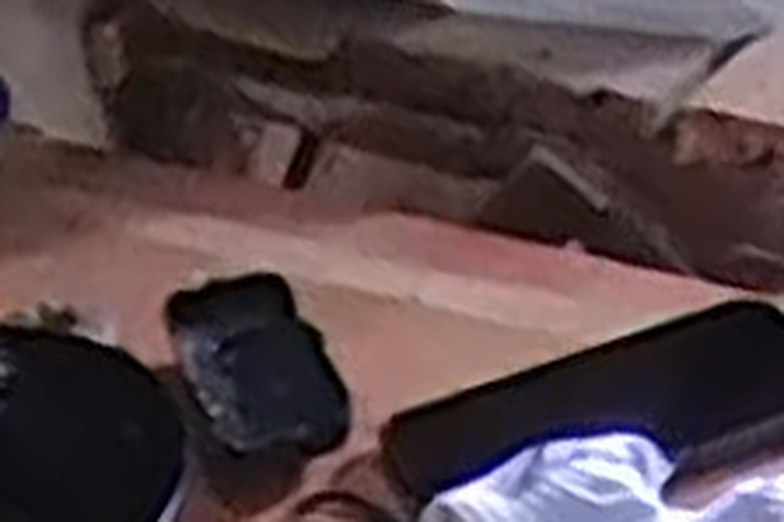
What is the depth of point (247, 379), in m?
0.78
